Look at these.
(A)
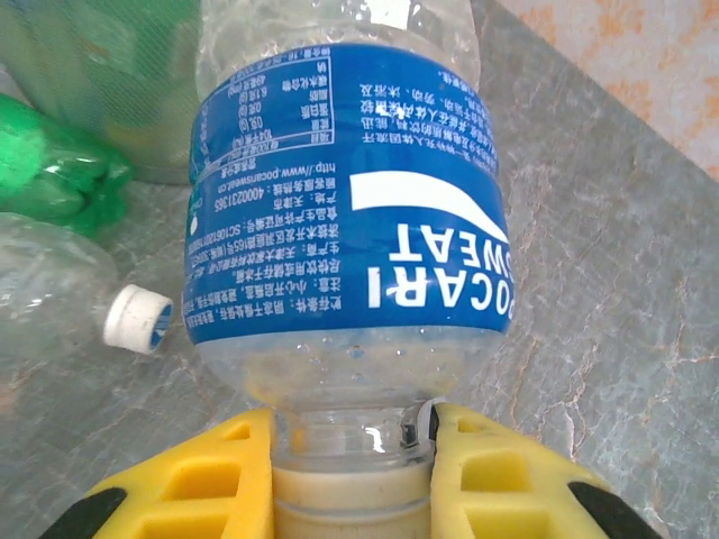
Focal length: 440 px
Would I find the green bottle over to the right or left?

left

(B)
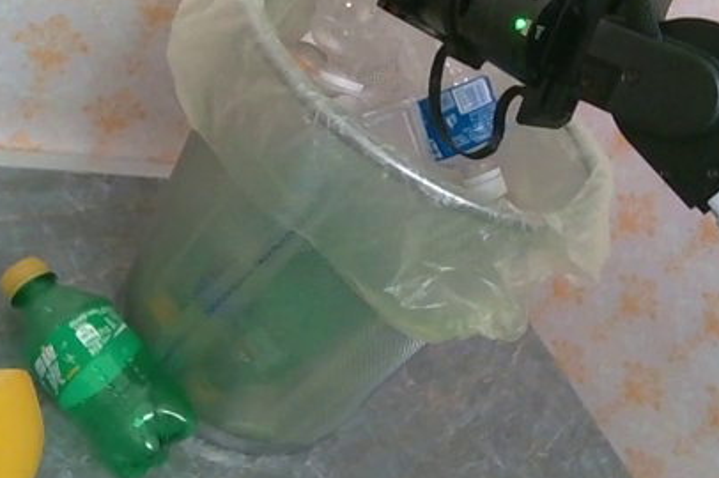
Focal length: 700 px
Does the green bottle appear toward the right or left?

left

